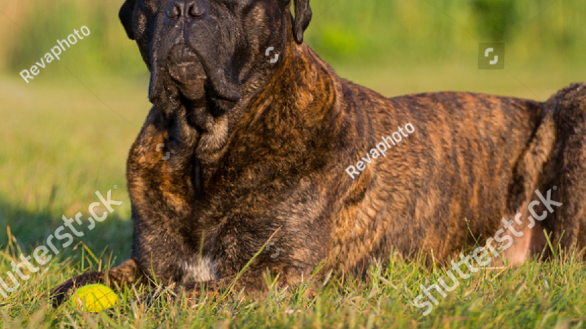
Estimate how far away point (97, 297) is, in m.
3.30
